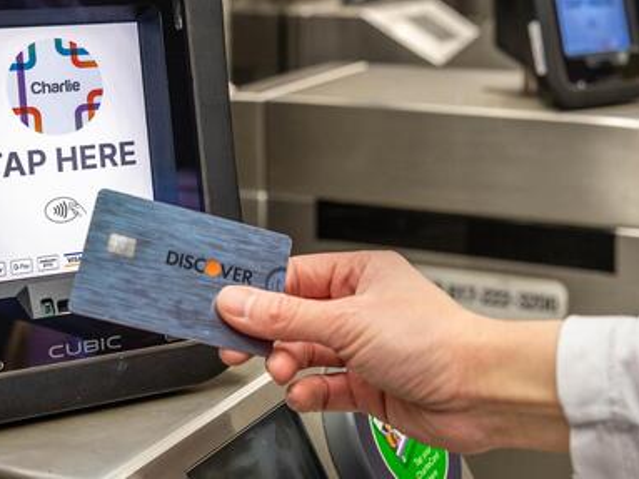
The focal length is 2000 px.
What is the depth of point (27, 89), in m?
0.879
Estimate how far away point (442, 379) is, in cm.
89.2
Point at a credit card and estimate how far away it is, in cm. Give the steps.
Pixel: (172, 269)
Edge pixels: (82, 259), (284, 281)
Span in the image = √((284 - 82)² + (281 - 259)²) = 203 px
Real span ≈ 8.5 cm
Distance = focal length · real span / span in the image = 2000 · 8.5 / 203 = 83.7 cm
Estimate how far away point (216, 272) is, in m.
0.850
